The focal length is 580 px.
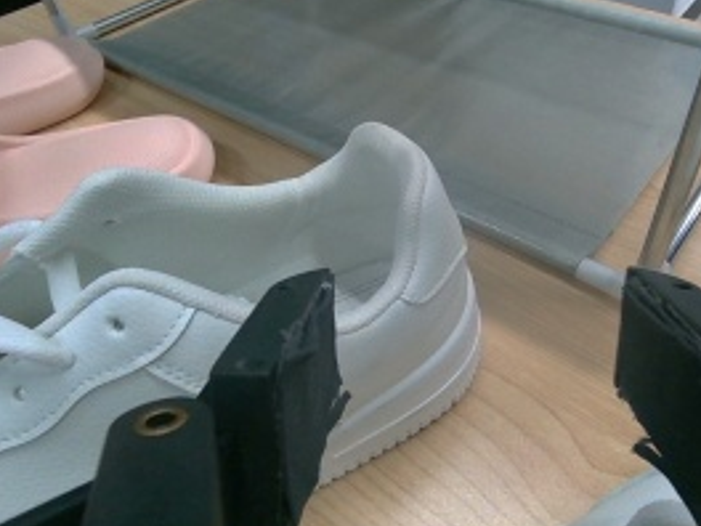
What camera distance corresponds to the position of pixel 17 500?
162 mm

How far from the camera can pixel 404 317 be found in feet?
0.579

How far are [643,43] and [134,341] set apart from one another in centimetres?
40.2

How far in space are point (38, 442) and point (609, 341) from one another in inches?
8.14

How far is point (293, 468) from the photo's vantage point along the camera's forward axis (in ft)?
0.247

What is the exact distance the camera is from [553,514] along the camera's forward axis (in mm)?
192

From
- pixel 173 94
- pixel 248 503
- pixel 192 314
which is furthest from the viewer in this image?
pixel 173 94

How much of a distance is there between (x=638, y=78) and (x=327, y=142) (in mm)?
211

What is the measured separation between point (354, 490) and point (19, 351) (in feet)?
0.390

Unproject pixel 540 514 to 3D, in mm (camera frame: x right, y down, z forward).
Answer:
(67, 88, 193)

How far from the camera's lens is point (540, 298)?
0.845 feet

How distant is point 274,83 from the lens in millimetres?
419

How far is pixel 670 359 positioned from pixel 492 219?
0.219 meters

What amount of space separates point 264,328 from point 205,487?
0.029 m

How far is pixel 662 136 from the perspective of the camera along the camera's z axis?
1.057ft

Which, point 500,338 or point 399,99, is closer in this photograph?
point 500,338

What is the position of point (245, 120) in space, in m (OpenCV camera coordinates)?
(-0.065, -0.091, 0.386)

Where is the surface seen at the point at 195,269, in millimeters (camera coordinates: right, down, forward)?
(-54, 2, 213)

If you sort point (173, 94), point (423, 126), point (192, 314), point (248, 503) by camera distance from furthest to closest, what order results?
point (173, 94), point (423, 126), point (192, 314), point (248, 503)

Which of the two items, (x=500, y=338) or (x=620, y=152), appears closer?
(x=500, y=338)

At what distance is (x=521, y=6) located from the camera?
456 mm

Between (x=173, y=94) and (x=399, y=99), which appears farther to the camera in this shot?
(x=173, y=94)

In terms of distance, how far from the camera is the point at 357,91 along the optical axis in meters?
0.398
